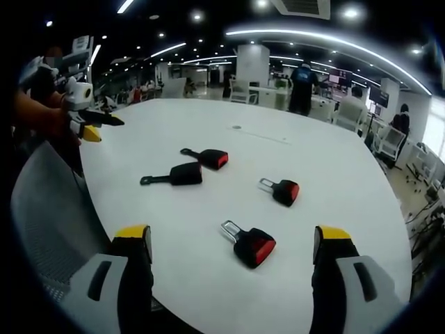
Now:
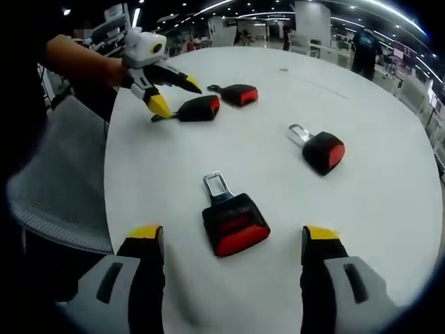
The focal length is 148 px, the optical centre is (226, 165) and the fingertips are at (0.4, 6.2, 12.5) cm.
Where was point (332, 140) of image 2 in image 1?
[290, 184]
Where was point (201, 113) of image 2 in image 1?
[191, 178]
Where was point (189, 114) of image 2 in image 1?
[180, 179]
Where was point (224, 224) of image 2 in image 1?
[253, 243]
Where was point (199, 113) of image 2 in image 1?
[189, 178]
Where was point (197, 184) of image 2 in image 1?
[214, 230]
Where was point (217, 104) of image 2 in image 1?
[200, 169]
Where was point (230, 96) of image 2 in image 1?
[208, 161]
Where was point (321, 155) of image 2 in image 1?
[286, 194]
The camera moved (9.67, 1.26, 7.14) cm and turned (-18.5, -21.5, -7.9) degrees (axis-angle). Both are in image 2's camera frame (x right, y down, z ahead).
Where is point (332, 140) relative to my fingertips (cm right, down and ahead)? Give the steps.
In image 1: (290, 184)
Lens distortion: too large to triangulate
Depth by eye: about 14.9 cm
Right of the camera: about 13.4 cm
Down from the camera: about -3.1 cm
Offset = (right, down, depth) - fingertips = (13.4, -3.1, 14.9) - (0.4, 6.2, 12.5) = (13.0, -9.3, 2.4) cm
Between the fingers? no
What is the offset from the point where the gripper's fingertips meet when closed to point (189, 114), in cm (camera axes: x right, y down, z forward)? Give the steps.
In image 1: (180, 179)
Lens distortion: small
With the camera's turn undone = (180, 179) rotated by (18.5, 21.5, 7.9) degrees = (239, 128)
Disparity in x = 239 - 189 = 50 px
Pixels from centre = 239 - 226 = 13 px
Depth = (focal length * move right - pixels from centre * move ahead) / disparity = (148 * 9.67 - 13 * 7.14) / 50 = (1431.16 - 92.82) / 50 = 1338.34 / 50 = 26.8 cm
Right of the camera: about -7.2 cm
Down from the camera: about -9.9 cm
Offset = (right, down, depth) - fingertips = (-7.2, -9.9, 26.8) - (0.4, 6.2, 12.5) = (-7.6, -16.1, 14.3) cm
Between the fingers? no
